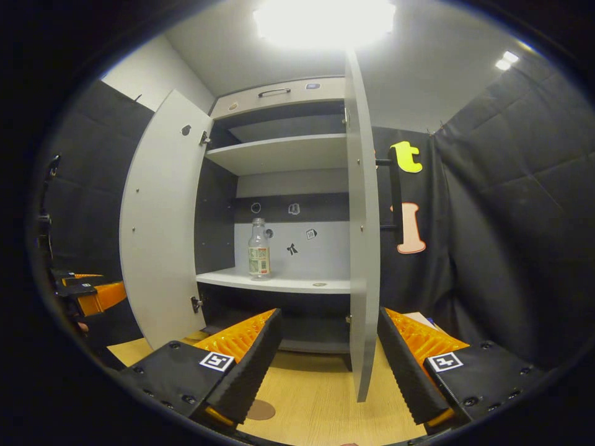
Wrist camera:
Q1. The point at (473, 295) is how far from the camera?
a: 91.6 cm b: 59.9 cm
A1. b

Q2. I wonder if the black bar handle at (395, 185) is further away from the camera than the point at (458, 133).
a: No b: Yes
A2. a

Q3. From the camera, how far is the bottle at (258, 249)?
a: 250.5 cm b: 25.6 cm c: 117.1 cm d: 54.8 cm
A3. d

